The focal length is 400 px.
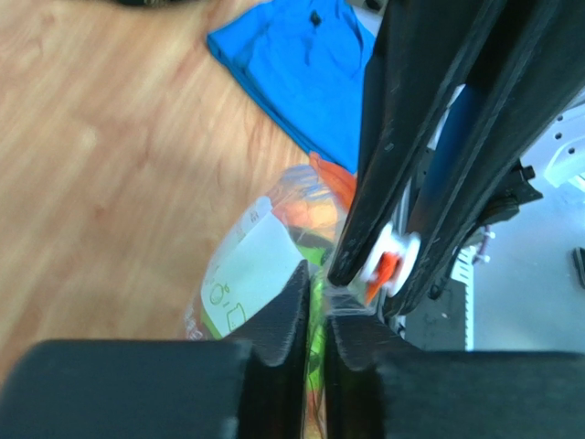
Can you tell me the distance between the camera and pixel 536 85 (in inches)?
2.84

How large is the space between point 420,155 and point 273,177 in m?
0.336

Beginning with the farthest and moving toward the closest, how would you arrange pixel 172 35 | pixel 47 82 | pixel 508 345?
pixel 508 345
pixel 172 35
pixel 47 82

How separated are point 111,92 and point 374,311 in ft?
1.148

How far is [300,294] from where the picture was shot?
4.44 inches

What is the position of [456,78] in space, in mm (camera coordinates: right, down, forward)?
(33, -28, 76)

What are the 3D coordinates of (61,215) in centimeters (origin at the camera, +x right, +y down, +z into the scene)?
(-17.5, -0.3, 31.0)

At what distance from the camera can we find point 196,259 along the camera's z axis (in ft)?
1.138

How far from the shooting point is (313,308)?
10.7 centimetres

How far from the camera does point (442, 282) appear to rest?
18.13 inches

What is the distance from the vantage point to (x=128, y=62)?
382mm

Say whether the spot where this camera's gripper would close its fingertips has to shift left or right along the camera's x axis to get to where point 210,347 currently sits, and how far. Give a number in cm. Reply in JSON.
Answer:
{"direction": "left", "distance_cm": 1.6}

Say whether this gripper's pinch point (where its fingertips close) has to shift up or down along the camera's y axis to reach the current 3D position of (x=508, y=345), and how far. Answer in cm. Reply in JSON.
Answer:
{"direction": "down", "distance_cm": 14.5}

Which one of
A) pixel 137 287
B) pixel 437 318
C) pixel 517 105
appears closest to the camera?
pixel 517 105

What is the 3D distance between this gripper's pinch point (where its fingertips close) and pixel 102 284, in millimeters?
221

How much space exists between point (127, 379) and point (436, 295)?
0.465 metres

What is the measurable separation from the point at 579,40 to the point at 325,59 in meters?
0.453

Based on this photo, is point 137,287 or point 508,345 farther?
point 508,345

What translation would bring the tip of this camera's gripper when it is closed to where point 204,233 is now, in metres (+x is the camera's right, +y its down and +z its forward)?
(-0.087, -0.007, 0.210)

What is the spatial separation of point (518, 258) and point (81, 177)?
1.891 ft

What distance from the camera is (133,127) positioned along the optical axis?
0.362 meters

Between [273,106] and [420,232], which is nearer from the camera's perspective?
[420,232]

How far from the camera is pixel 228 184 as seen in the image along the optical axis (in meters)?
0.388

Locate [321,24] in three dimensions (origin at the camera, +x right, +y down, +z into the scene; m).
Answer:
(0.038, -0.253, 0.509)

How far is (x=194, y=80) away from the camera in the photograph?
0.410 meters

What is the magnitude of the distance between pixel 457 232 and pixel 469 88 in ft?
0.102

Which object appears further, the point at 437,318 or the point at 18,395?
the point at 437,318
